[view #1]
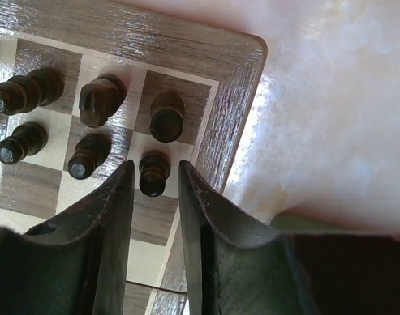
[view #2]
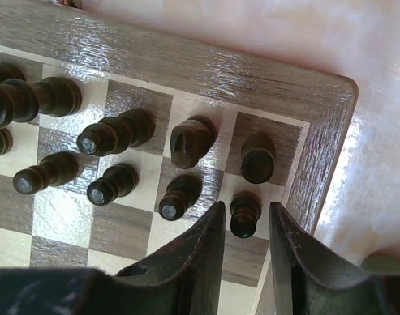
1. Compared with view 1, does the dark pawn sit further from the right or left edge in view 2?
Left
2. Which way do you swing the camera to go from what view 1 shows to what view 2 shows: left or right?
Left
